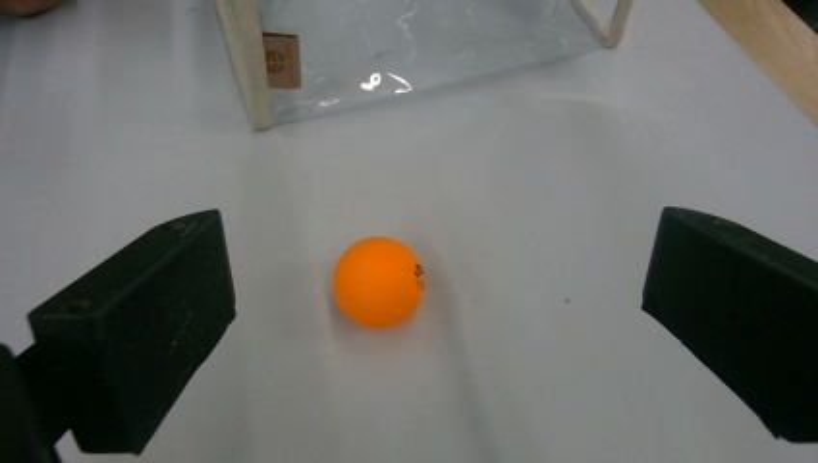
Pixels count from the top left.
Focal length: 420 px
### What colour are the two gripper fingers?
The gripper fingers are black.

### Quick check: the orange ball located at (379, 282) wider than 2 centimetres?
Yep.

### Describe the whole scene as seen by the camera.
An orange ball with small dark markings sits on a white surface between two open black gripper fingers. Behind it is part of an object with pale wooden edges and a clear plastic sheet, with a small brown tag on it. A strip of light wood shows in the upper right corner.

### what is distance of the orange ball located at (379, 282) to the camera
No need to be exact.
17 centimetres.

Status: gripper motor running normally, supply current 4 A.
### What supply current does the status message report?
4 A

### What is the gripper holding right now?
Nothing; it is open.

